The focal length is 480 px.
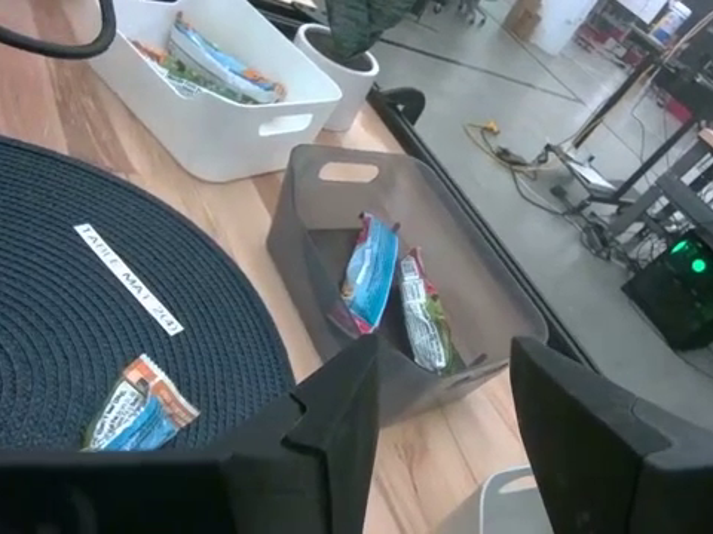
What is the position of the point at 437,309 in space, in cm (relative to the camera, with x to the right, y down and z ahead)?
(6.3, 3.2, 36.7)

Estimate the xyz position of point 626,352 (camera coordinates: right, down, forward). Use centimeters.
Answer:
(135.3, 42.9, 230.0)

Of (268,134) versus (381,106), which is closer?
(268,134)

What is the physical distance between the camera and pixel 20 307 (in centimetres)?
27.2

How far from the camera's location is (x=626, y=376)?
2158 millimetres

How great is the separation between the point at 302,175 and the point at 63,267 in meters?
0.162

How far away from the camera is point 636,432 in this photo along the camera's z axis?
0.060 metres

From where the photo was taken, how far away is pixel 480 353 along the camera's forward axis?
0.378 meters

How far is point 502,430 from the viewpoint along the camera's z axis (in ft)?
1.172

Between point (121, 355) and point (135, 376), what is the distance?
0.113ft

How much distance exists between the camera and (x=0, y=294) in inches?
10.71

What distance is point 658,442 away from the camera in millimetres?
57

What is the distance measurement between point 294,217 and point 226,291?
68 millimetres

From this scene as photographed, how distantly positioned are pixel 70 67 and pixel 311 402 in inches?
18.43

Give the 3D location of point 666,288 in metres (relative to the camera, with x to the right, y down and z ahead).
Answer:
(1.761, 0.122, 2.584)

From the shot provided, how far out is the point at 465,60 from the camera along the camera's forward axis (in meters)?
4.439

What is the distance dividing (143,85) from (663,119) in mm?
3776

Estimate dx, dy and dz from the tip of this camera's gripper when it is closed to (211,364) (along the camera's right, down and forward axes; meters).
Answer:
(-0.106, 0.038, 0.187)

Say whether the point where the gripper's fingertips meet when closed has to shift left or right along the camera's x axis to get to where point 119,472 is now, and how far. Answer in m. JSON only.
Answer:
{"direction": "left", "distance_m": 0.038}

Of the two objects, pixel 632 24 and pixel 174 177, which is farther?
pixel 632 24

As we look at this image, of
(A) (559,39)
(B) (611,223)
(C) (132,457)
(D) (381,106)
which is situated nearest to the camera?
(C) (132,457)

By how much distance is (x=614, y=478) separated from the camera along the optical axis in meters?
0.061

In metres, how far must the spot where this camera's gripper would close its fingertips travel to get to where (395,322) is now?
0.268

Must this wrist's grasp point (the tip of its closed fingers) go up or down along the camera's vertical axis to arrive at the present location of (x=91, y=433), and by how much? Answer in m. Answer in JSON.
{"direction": "down", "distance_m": 0.056}

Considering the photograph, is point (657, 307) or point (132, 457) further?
point (657, 307)

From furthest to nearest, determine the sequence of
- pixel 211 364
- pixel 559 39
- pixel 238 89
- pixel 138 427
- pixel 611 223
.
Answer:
pixel 559 39 > pixel 611 223 > pixel 238 89 > pixel 211 364 > pixel 138 427
